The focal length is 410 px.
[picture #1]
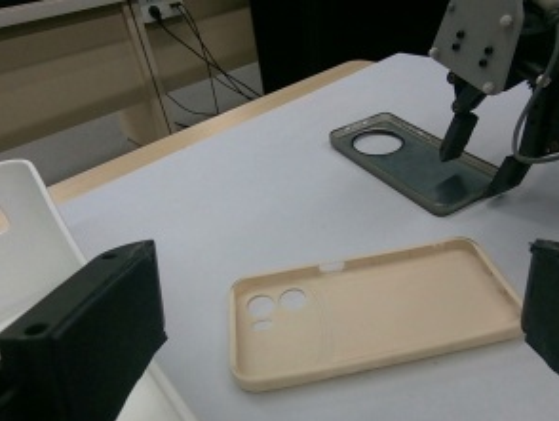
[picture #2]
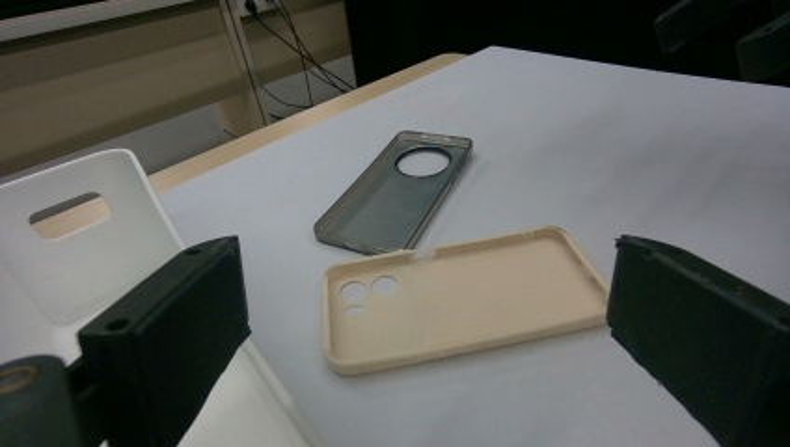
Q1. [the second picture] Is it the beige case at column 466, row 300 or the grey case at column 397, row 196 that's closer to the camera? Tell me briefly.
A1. The beige case is nearer.

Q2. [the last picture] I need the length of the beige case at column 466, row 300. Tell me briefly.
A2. About 6.8 in, I think.

